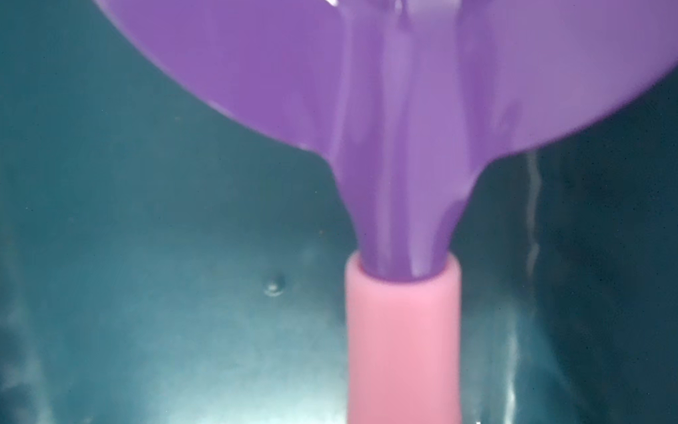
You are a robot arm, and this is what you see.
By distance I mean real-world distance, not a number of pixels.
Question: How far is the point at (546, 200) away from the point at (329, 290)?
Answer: Somewhere around 62mm.

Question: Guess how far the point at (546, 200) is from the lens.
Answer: Roughly 114mm from the viewpoint.

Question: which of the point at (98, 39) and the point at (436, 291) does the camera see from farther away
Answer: The point at (98, 39) is further away.

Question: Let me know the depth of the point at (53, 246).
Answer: Somewhere near 124mm.

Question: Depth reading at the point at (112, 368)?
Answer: I'd say 129mm.

